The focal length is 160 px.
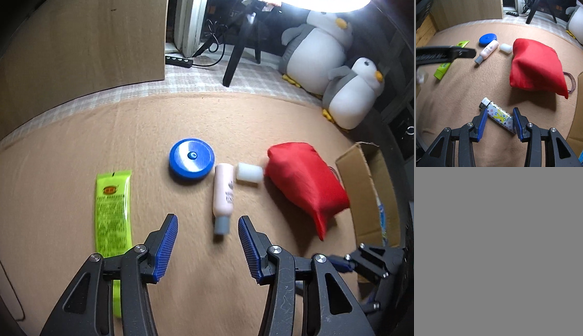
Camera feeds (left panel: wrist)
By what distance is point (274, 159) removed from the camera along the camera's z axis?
0.17 meters

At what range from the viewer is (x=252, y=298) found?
0.13 metres

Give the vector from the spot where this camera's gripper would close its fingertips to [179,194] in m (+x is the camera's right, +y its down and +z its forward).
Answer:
(-0.030, -0.015, 0.036)

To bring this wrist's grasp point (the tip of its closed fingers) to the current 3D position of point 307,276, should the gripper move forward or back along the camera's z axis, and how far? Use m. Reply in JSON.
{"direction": "back", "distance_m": 0.072}

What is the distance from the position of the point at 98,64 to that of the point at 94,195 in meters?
0.22

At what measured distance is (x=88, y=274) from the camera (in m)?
0.05

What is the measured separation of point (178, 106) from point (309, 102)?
0.32 meters

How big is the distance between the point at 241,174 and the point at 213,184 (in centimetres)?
3.3

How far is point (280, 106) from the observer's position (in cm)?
26.1

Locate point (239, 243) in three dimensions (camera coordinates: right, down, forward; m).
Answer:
(0.033, 0.071, 0.155)

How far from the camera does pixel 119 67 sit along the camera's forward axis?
0.20 m

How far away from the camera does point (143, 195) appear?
160mm

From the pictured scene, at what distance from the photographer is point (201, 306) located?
0.12 m

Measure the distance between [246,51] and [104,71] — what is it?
13.68 inches

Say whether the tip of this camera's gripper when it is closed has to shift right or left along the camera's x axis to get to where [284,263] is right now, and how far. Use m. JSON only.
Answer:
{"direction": "right", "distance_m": 0.037}

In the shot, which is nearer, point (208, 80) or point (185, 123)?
point (185, 123)

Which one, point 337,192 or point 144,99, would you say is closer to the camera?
point 337,192

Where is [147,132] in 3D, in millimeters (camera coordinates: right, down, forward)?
(-79, -57, 191)

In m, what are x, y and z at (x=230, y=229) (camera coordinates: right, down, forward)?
(0.024, 0.056, 0.160)

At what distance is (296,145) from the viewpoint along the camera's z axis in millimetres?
178

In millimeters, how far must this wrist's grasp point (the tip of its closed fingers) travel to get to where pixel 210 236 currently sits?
35

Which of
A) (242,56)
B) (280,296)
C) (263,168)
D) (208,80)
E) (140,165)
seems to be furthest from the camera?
(242,56)

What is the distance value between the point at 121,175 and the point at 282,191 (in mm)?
182

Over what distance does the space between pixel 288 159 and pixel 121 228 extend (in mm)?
187

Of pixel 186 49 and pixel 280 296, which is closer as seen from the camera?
pixel 280 296

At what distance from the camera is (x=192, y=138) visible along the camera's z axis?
7.12 inches

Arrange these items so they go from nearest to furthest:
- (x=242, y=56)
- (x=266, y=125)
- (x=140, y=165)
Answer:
1. (x=140, y=165)
2. (x=266, y=125)
3. (x=242, y=56)
